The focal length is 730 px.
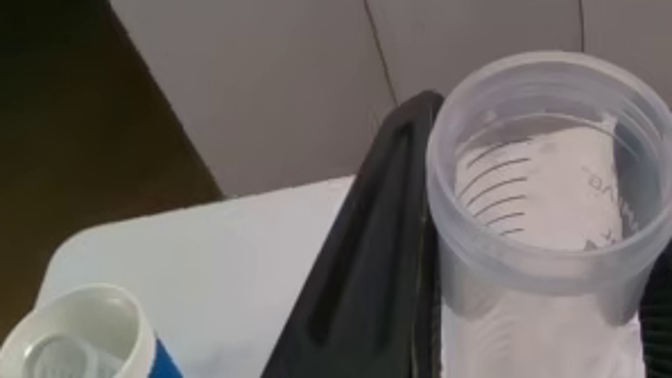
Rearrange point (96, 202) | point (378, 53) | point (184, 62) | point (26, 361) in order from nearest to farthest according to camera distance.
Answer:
1. point (26, 361)
2. point (184, 62)
3. point (378, 53)
4. point (96, 202)

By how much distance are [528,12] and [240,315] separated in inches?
40.25

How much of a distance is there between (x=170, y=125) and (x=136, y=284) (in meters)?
1.446

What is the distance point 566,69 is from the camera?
9.8 cm

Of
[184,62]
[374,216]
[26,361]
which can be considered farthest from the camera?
[184,62]

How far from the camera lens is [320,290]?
8.8 centimetres

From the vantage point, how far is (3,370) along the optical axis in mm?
402

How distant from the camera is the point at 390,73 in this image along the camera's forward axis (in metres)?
1.490

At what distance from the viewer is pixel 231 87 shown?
128.0 cm

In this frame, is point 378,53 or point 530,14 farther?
point 378,53

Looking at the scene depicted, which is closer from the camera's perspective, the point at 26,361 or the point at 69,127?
the point at 26,361

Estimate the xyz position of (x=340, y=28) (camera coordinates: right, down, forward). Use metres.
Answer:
(0.012, -0.299, 1.366)

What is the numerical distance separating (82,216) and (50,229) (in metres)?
0.074

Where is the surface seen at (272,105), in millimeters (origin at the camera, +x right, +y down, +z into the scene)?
(-108, -152, 1350)

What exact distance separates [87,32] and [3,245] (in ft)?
2.648

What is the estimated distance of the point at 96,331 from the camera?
16.35 inches

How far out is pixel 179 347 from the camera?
501 mm

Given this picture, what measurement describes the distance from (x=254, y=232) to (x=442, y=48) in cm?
96.3

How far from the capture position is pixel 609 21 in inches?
49.89

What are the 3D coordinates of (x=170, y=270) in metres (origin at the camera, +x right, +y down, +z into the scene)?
(-0.113, 0.057, 0.548)

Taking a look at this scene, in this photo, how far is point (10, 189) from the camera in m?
1.956

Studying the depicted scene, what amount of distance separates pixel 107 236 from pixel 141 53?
63.0 cm
